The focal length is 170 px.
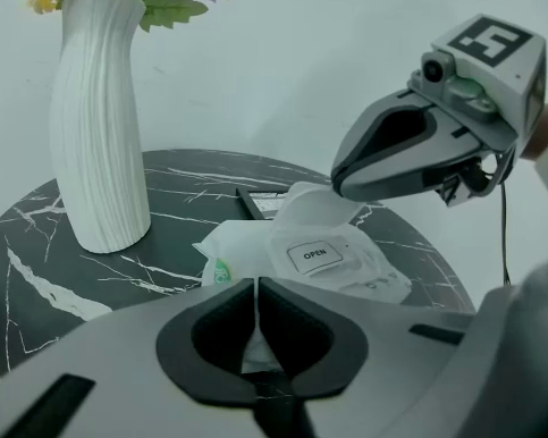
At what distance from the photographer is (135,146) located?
12.1 cm

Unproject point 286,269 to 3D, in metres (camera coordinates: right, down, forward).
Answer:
(0.010, 0.038, 0.128)

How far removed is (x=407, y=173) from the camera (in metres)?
0.09

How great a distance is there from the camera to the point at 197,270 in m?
0.15

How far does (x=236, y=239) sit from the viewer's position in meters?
0.14

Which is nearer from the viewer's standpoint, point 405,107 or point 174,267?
point 405,107

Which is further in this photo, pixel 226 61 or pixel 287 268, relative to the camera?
pixel 226 61

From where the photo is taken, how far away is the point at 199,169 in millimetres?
358

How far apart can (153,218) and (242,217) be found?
122 millimetres

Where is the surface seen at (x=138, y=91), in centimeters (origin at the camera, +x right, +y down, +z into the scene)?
(-34.5, -32.5, 28.8)

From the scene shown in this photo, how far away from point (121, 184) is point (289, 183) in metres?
0.35

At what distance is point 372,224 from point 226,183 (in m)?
0.31

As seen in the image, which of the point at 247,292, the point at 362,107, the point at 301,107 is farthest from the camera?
the point at 301,107

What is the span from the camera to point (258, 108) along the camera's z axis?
1.988 ft

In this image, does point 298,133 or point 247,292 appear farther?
point 298,133

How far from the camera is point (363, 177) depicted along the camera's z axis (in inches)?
4.03

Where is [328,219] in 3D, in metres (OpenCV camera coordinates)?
(0.050, 0.001, 0.155)

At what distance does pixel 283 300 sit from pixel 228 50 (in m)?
0.68

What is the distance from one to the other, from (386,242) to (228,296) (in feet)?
0.95

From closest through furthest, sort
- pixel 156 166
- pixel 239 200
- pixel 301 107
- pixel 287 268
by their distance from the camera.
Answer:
pixel 287 268
pixel 239 200
pixel 156 166
pixel 301 107

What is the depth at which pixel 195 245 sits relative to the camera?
0.583ft

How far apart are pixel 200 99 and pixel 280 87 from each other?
0.30 metres

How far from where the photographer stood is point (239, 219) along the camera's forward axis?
0.24 meters
